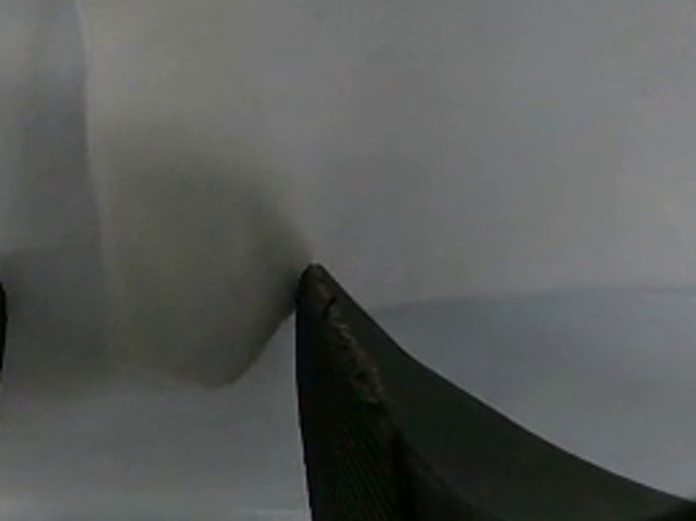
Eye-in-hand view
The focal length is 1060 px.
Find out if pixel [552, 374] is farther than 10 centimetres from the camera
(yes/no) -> Yes.
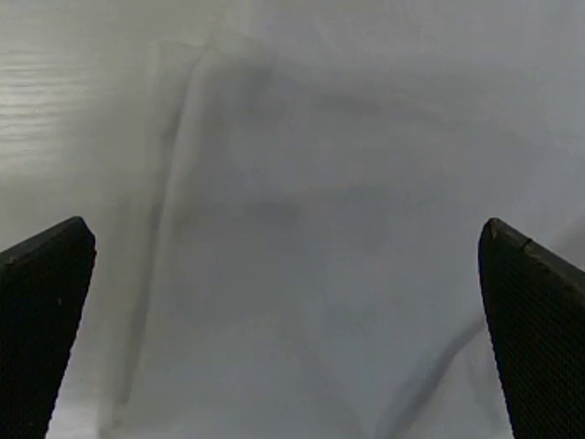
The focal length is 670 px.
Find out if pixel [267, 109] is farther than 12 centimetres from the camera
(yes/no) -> Yes.
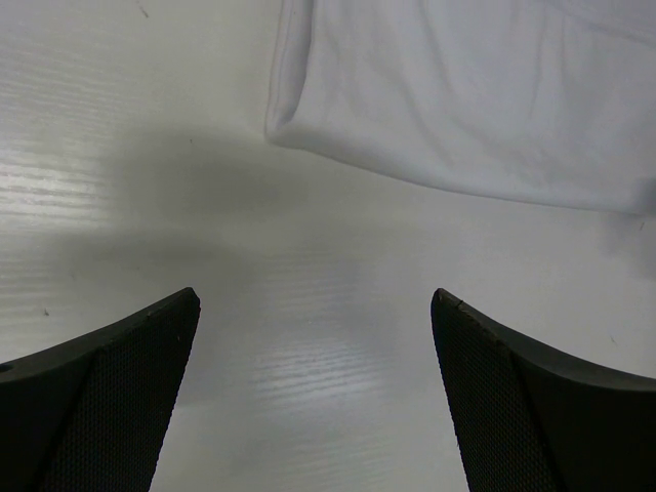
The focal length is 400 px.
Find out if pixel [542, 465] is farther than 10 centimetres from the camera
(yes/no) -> No.
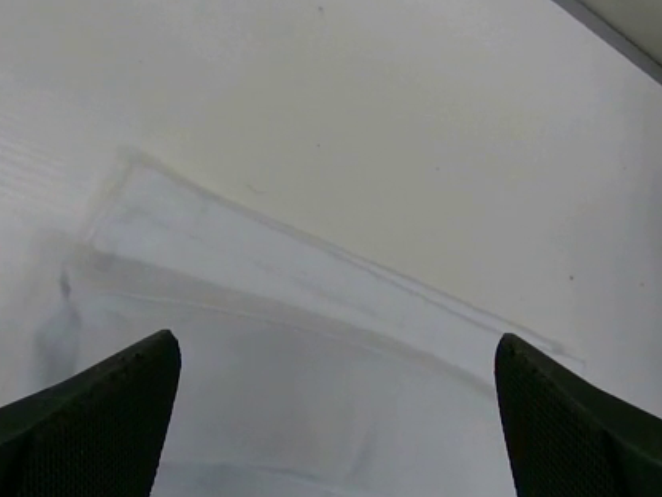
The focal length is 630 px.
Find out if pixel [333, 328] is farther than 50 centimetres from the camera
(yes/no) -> No.
